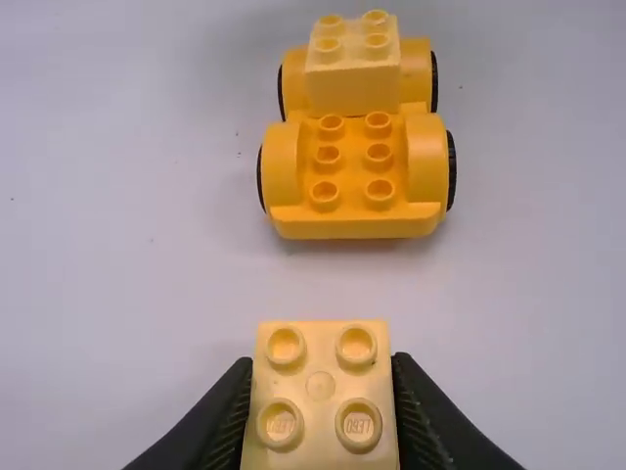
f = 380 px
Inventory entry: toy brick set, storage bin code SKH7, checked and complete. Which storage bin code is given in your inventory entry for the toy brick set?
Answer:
The storage bin code is SKH7.
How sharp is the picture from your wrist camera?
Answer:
The picture is a little soft, but the main shapes are clear.
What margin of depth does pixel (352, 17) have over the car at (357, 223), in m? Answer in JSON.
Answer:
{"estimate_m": 0.109}
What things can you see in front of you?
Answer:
A toy vehicle, toy building blocks and dark gripper fingers.
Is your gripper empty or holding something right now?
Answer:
My gripper is holding a pale yellow block between its fingers.
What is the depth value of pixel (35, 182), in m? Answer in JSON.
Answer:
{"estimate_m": 0.168}
